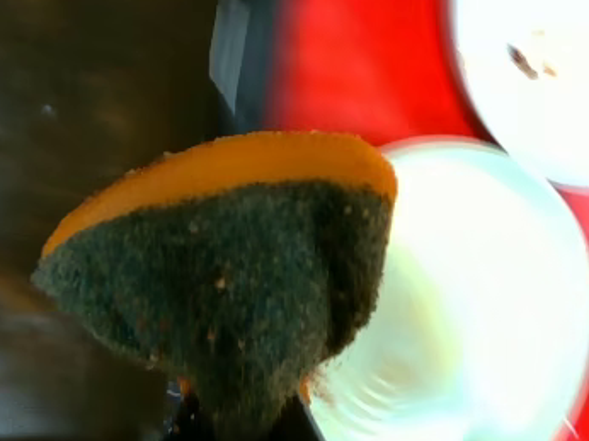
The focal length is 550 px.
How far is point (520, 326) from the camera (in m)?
0.274
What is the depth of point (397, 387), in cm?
25.9
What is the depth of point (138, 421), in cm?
22.5
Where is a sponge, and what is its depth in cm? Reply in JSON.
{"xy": [208, 266], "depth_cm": 7.7}
